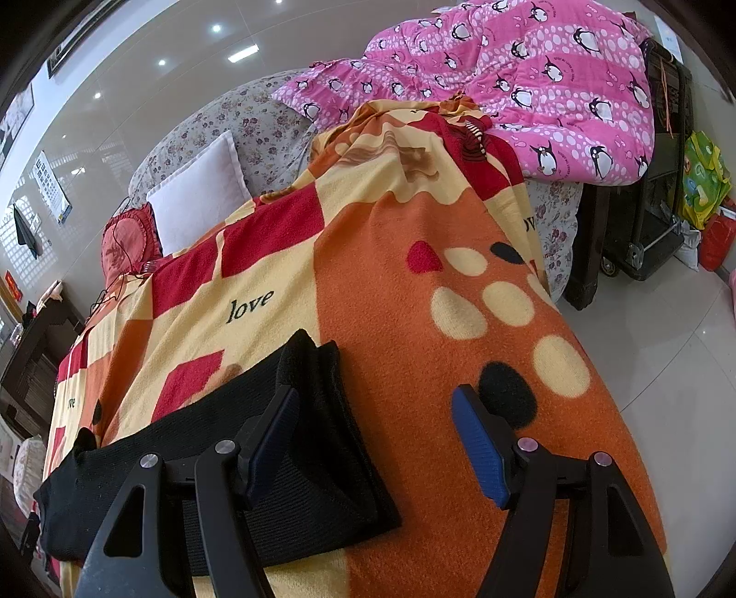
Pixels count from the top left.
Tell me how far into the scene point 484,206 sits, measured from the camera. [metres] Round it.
0.25 metres.

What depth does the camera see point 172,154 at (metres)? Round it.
0.69 metres.

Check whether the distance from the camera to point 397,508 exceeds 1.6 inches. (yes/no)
Yes.

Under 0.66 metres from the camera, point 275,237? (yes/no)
Yes.

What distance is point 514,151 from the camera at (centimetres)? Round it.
32 centimetres.

